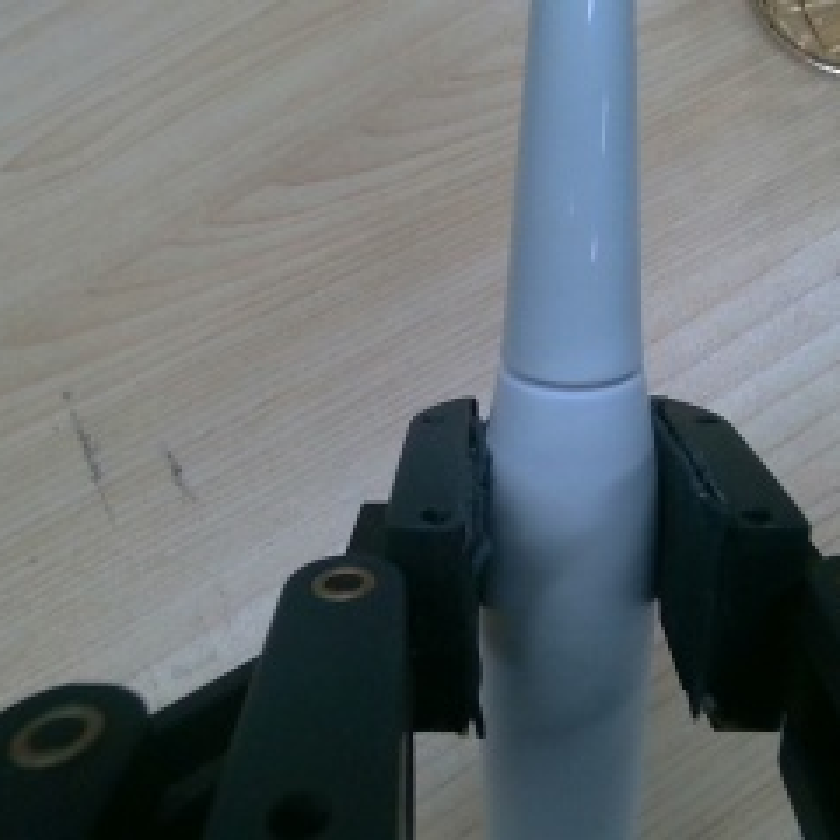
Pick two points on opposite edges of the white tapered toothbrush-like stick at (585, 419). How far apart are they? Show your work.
True size ≈ 1.9 cm
Opposite edges: (491, 418), (649, 421)
Size in the image = √((649 − 491)² + (421 − 418)²) = 158 px
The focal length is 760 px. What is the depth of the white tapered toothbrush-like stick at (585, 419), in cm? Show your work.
Distance = focal length × true size / size in the image = 760 × 1.9 / 158 = 9.1 cm
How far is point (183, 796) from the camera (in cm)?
6.3
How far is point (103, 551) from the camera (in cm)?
20.1
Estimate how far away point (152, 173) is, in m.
0.230
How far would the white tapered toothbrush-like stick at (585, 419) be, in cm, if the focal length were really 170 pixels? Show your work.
Distance = focal length × true size / size in the image = 170 × 1.9 / 158 = 2.0 cm
